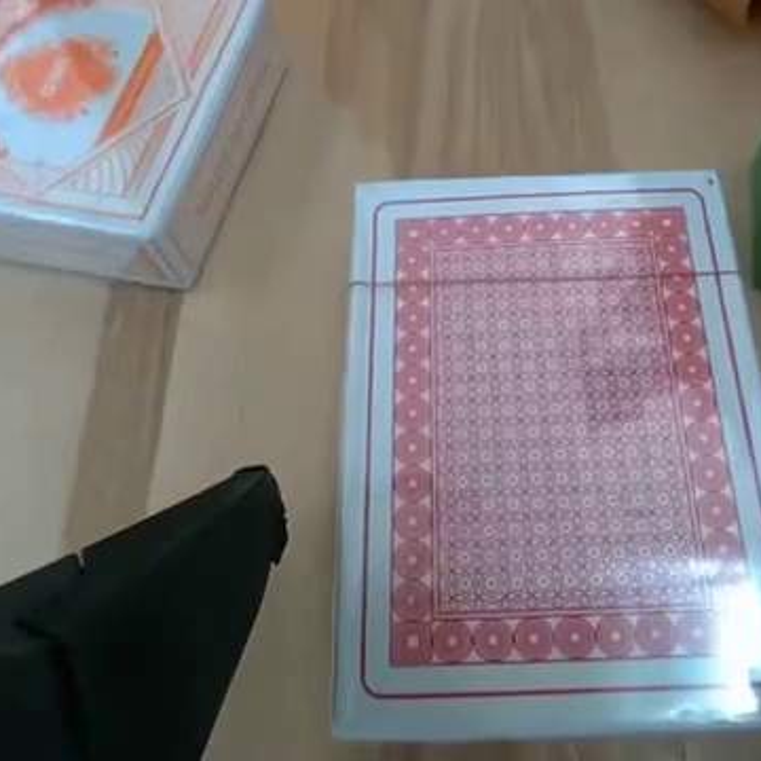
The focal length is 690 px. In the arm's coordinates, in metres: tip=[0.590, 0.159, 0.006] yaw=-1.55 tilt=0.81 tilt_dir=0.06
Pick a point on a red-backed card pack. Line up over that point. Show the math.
Red-backed card pack: pixel (557, 447)
Where the gripper would land: (534, 500)
Offset right in the image ≈ 0.003 m
Offset up in the image ≈ 0.008 m
Image right, in the arm's axes = (cos(yaw), sin(yaw)) = (cos(-1.55), sin(-1.55)) = (0.021, -1.000)
Image up, in the arm's axes = (-sin(yaw), cos(yaw)) = (1.000, 0.021)
Move = offset right · image right + offset up · image up = 0.003 · (0.021, -1.000) + 0.008 · (1.000, 0.021) = (0.008, -0.003) m
Goal = tip + move = (0.590, 0.159) + (0.008, -0.003) = (0.598, 0.156) m
Distance to move = √(0.008² + (-0.003)²) = 0.009 m
Lined up already (within 0.02 m)? 0.009 < 0.02, so yes
